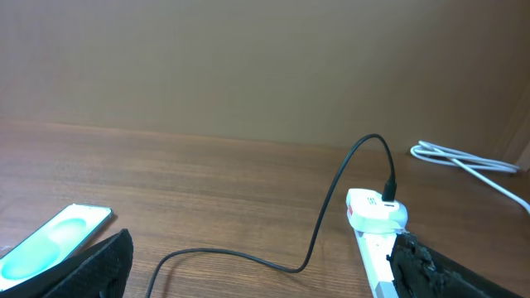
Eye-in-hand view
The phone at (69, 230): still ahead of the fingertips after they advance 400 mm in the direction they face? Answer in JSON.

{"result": false}

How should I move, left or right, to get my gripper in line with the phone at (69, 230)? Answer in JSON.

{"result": "left"}

